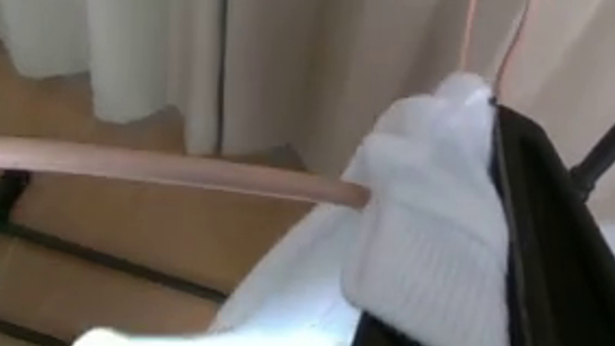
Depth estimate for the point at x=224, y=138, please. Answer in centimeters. 143.9
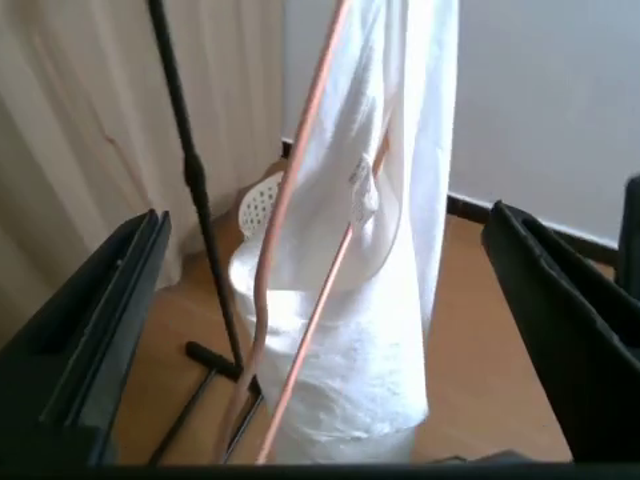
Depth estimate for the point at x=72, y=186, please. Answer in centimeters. 91.6
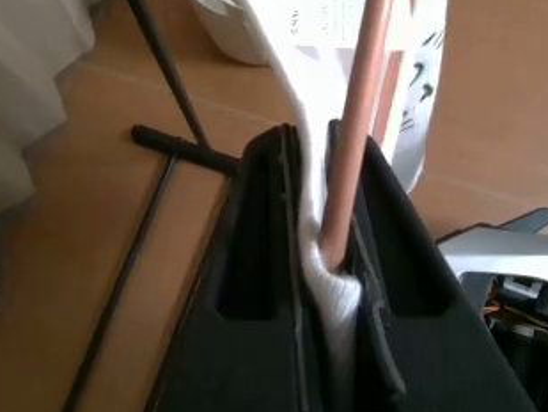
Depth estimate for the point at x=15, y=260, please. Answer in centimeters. 135.3
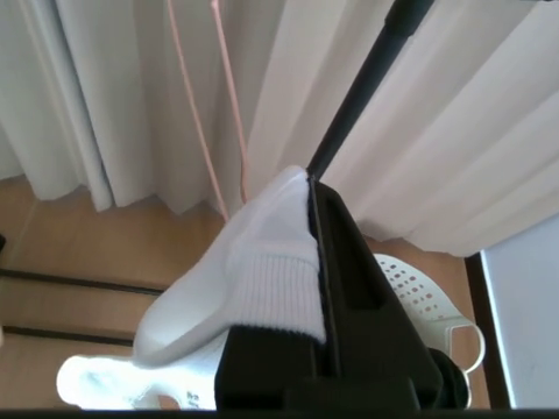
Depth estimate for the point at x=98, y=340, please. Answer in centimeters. 108.6
